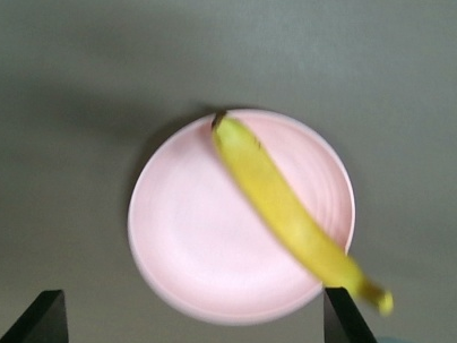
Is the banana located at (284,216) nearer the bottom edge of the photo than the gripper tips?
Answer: No.
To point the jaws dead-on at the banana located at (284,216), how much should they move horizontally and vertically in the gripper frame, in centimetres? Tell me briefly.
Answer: It's 6.4 centimetres right and 3.1 centimetres down.
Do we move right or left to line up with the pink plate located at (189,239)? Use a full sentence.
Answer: From the hand's current position, the pink plate located at (189,239) is to the left.
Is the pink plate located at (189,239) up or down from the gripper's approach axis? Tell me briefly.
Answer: It's down in the gripper's frame.
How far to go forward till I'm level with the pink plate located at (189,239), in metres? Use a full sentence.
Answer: The forward offset of the pink plate located at (189,239) from the gripper's fingertips along the gripper's axis is 0.230 metres.
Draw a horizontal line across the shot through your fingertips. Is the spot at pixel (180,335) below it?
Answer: Yes.
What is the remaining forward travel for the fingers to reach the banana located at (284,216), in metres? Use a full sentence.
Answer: Depth-wise, along the approach, the banana located at (284,216) lies in front of the fingers by 0.205 metres.
